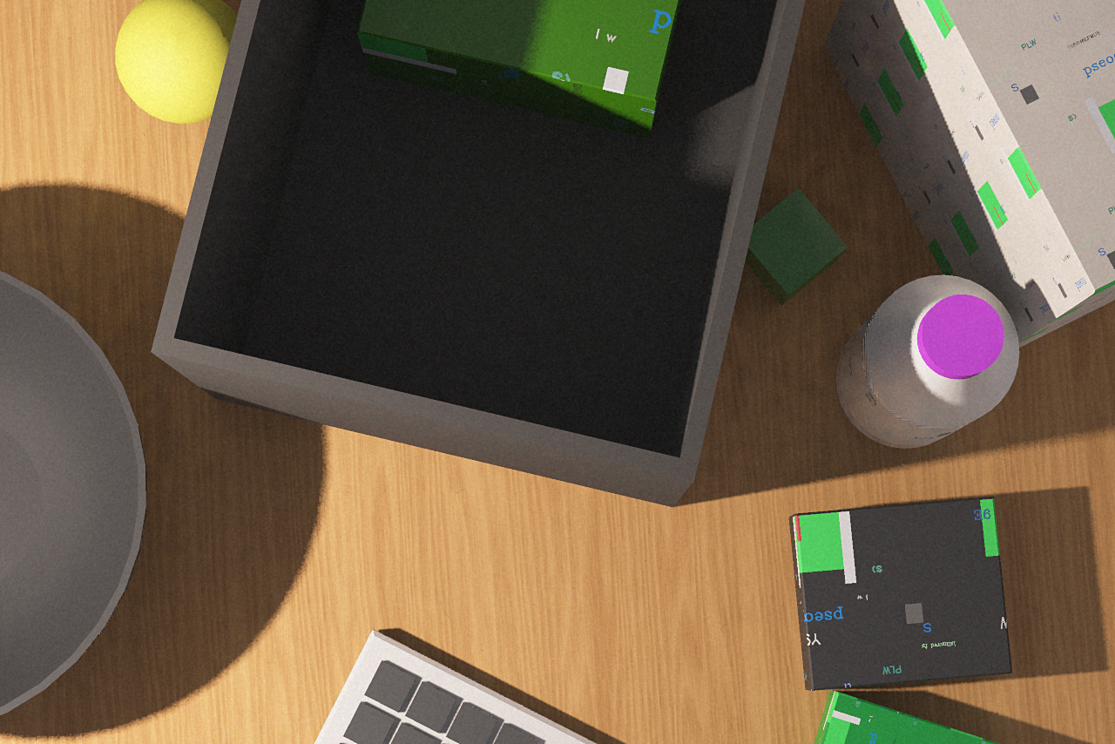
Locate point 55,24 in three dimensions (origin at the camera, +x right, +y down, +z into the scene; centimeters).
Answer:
(-21.8, -15.1, 107.7)

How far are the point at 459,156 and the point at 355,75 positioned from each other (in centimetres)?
5.7

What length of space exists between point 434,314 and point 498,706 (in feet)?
0.554

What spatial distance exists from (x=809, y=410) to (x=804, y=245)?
7.4 centimetres

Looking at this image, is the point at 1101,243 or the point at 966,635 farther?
the point at 966,635

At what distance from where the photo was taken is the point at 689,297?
1061 millimetres

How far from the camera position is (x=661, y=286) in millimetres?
1061

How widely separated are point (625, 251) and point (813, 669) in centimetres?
19.5

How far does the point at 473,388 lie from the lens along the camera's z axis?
105.6cm

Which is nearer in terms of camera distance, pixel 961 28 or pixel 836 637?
pixel 961 28

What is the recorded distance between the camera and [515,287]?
3.482ft

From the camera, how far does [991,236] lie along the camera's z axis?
3.119 ft

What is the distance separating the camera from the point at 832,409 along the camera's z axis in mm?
1058

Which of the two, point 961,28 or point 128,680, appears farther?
point 128,680

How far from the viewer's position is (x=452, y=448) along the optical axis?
1.014m

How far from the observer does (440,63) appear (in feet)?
3.340

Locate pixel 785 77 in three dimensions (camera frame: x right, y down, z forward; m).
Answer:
(0.083, -0.107, 0.901)
